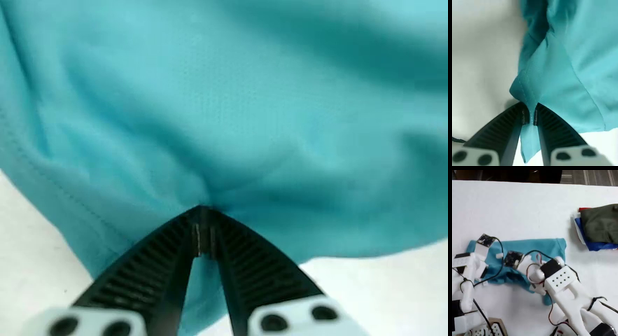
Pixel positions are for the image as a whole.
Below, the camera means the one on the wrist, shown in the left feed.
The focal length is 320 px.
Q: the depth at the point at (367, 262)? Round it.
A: approximately 12 cm
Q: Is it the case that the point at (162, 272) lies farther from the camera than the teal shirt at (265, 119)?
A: no
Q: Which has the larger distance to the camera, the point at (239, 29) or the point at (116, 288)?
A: the point at (239, 29)
